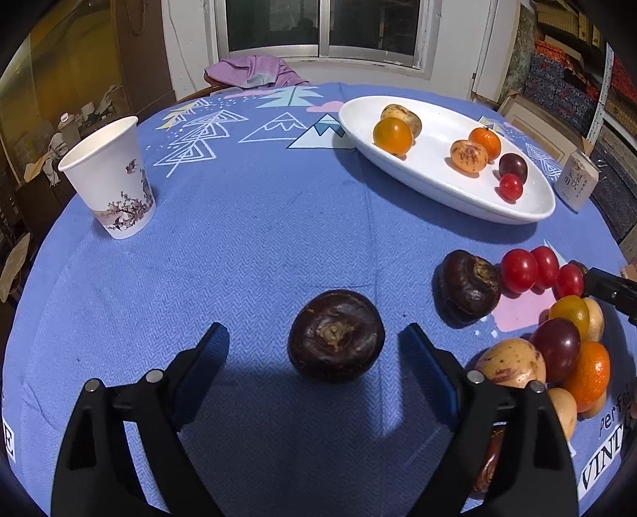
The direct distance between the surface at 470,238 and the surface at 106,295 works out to 27.4 centimeters.
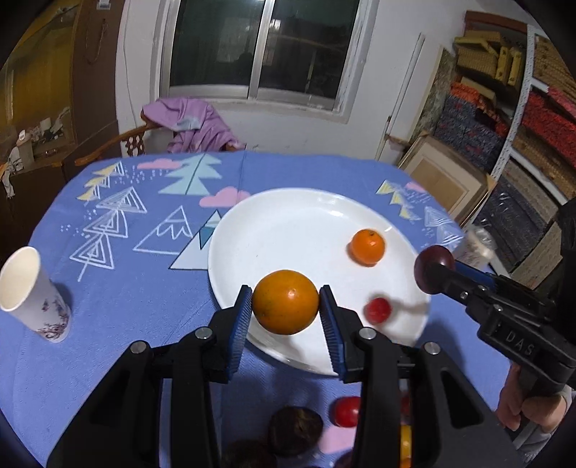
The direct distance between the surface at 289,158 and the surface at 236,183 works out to 15.8 centimeters.
